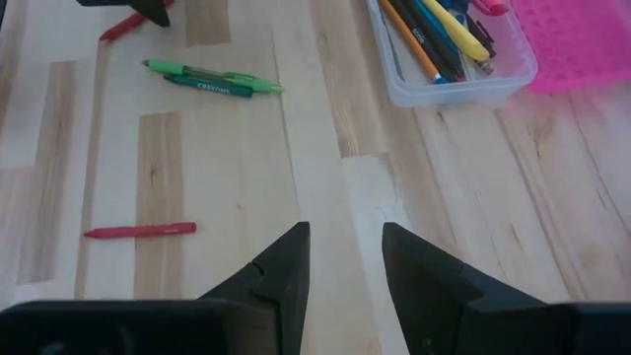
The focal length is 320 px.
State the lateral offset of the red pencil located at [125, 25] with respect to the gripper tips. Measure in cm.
left by 20.9 cm
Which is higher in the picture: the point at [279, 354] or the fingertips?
the fingertips
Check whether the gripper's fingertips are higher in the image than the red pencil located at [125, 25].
no
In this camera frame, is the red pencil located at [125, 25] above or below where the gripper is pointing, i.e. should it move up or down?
up
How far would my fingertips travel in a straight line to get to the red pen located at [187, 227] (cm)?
18.8 cm
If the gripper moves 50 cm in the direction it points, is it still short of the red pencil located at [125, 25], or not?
no
